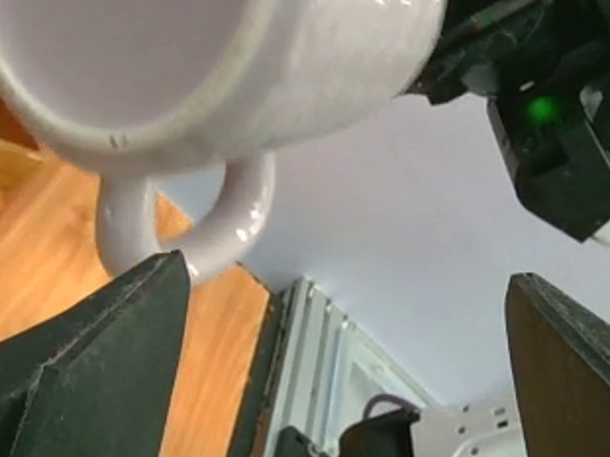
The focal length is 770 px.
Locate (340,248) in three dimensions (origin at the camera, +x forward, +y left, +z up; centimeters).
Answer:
(85.6, -4.0, -2.1)

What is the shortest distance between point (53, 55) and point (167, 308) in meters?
0.07

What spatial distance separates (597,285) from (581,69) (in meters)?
0.57

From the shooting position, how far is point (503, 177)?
0.79 m

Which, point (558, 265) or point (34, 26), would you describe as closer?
point (34, 26)

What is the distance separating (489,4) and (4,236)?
0.46 m

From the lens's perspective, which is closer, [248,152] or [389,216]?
[248,152]

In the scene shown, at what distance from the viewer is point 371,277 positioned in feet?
2.87

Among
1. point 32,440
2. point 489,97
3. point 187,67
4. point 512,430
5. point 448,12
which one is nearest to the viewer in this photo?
point 32,440

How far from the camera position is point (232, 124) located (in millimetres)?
151

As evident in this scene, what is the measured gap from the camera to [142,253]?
184 mm

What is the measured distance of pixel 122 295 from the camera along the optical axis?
12.0 centimetres

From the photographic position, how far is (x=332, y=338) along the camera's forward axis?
2.807 ft

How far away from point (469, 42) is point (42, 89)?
0.13 meters

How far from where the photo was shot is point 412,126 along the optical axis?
2.514 ft

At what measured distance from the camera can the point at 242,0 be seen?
14.4 cm

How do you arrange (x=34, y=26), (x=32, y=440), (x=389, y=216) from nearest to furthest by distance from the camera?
(x=32, y=440)
(x=34, y=26)
(x=389, y=216)

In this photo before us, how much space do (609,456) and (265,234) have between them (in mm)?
767

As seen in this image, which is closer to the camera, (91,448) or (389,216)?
(91,448)

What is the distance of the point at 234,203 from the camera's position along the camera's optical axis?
222 millimetres

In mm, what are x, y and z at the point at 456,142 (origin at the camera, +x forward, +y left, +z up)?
(769, -154, 88)

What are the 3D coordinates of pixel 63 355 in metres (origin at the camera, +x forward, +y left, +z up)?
(0.095, 0.029, -0.015)

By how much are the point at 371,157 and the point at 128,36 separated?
63.6 cm
